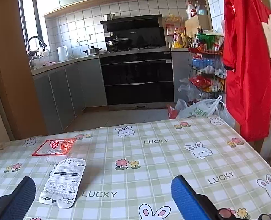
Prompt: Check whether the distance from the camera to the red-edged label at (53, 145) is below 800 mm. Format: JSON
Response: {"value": true}

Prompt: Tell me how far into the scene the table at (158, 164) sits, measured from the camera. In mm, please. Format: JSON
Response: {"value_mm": 497}

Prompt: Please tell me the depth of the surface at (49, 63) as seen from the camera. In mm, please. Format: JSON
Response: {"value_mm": 2230}

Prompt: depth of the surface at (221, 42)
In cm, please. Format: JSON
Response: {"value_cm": 132.3}

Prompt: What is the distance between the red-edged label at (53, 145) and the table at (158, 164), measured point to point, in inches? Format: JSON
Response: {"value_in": 14.8}

